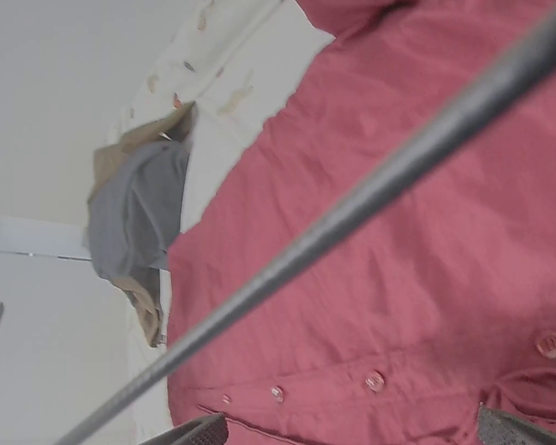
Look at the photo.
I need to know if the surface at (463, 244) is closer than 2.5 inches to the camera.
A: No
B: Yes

A

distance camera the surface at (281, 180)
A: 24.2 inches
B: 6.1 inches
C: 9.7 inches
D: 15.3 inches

C

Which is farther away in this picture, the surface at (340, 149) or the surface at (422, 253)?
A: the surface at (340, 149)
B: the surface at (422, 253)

A

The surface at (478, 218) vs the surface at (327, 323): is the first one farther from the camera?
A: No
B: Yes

A

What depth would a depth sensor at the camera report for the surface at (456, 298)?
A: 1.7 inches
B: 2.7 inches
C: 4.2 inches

C

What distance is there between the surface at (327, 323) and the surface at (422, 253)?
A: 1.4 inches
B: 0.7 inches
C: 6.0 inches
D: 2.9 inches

D

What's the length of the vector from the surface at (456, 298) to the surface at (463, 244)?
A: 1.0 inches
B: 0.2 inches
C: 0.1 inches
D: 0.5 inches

A

